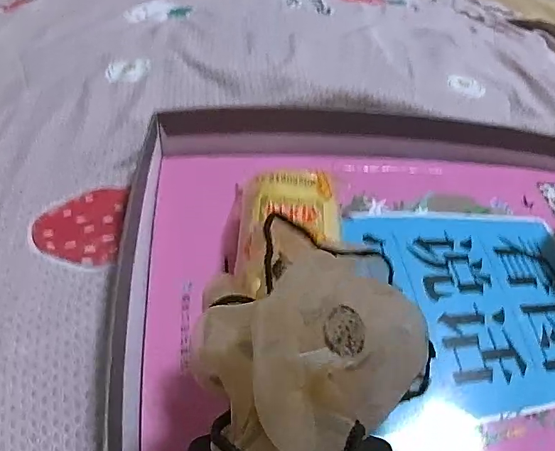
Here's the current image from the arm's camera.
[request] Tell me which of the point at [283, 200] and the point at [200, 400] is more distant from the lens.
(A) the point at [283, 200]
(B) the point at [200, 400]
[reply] (A)
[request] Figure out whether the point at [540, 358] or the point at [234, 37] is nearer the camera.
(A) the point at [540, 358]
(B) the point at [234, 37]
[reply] (A)
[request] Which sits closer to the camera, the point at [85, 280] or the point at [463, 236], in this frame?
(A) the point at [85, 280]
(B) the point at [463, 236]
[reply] (A)
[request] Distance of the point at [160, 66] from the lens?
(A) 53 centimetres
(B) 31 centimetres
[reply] (B)
